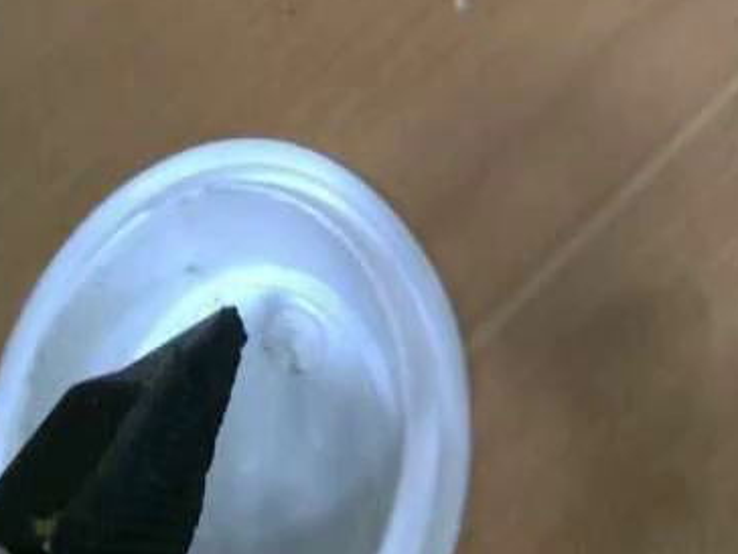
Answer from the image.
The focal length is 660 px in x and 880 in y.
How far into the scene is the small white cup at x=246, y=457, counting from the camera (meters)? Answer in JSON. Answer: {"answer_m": 0.154}
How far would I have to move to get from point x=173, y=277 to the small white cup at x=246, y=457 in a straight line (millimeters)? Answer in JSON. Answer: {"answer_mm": 35}
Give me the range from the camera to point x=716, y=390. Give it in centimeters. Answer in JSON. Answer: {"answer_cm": 13.8}
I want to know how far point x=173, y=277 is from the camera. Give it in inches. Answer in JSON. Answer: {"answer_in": 6.2}
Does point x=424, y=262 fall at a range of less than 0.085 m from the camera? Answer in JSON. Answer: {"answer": false}
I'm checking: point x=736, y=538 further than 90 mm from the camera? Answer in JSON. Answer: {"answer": true}
